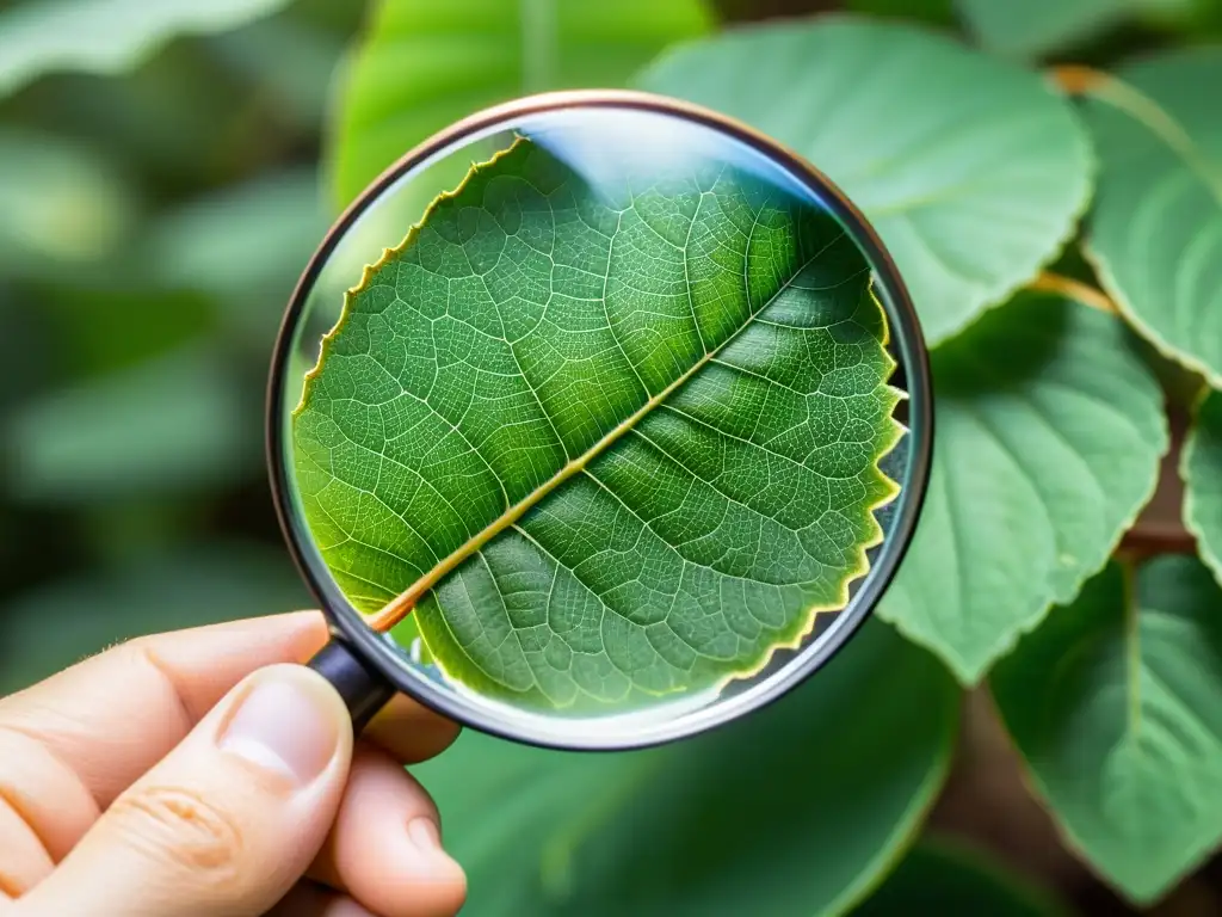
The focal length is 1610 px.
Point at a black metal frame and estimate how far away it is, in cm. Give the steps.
Location: (384, 653)
Edges: (325, 614), (887, 257)
Size in the image = √((887 − 325)² + (614 − 257)²) = 666 px
Real size ≈ 9.6 cm
Distance from the camera = focal length × real size / size in the image = 1610 × 9.6 / 666 = 23.2 cm
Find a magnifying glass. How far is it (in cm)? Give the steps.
Location: (596, 424)
Edges: (312, 664), (864, 223)
Size in the image = √((864 − 312)² + (664 − 223)²) = 707 px
Real size ≈ 10.2 cm
Distance from the camera = focal length × real size / size in the image = 1610 × 10.2 / 707 = 23.2 cm
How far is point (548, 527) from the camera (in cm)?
23.5
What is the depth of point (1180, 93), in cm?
31.1
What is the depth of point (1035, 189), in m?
0.271
